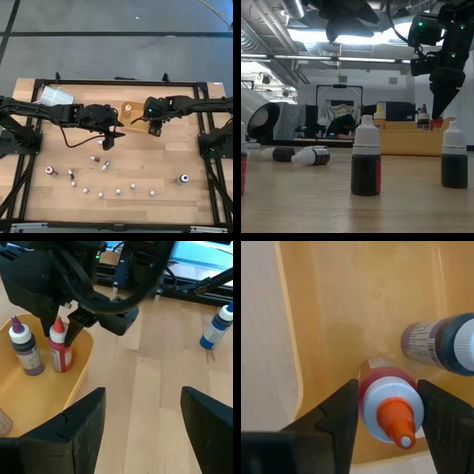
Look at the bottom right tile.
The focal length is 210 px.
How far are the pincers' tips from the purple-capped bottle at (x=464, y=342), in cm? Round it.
about 5cm

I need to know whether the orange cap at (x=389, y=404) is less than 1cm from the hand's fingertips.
no

